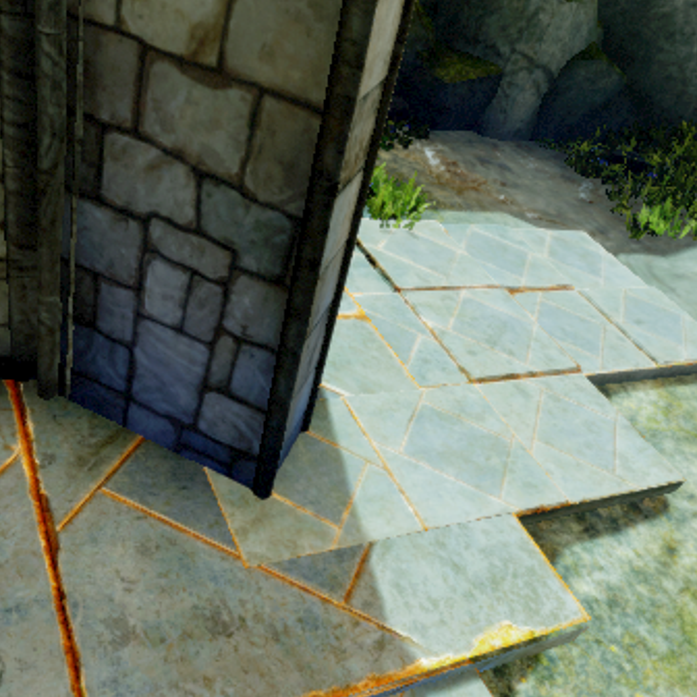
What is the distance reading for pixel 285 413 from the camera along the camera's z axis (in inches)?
129

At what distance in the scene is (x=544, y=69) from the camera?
33.5 feet

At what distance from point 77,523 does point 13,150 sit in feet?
5.79

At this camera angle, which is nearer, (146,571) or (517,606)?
(146,571)

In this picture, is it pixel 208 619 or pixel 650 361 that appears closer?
pixel 208 619

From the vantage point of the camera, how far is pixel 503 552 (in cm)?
390

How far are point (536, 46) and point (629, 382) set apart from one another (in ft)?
18.1

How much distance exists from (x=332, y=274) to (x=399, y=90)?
761 cm

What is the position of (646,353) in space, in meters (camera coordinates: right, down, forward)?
(2.62, 0.11, 6.53)

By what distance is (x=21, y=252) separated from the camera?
323 cm

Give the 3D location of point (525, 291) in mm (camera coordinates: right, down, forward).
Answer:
(1625, -479, 6792)

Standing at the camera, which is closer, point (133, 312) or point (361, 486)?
point (133, 312)

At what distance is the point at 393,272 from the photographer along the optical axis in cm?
611

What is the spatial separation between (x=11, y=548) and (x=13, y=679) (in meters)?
0.65

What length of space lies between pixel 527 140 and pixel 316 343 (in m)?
8.45

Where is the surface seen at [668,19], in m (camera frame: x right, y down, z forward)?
(4.05, -4.16, 10.17)

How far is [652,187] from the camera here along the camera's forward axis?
9489 mm

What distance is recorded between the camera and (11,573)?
2754mm

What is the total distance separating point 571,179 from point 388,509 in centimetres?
752

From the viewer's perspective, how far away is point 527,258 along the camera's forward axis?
7304 millimetres

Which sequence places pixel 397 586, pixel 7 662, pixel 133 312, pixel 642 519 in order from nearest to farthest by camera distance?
pixel 7 662 → pixel 133 312 → pixel 397 586 → pixel 642 519

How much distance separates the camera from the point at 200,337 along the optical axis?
3.20 metres

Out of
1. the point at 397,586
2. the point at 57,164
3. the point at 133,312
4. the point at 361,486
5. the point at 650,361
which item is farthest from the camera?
the point at 650,361
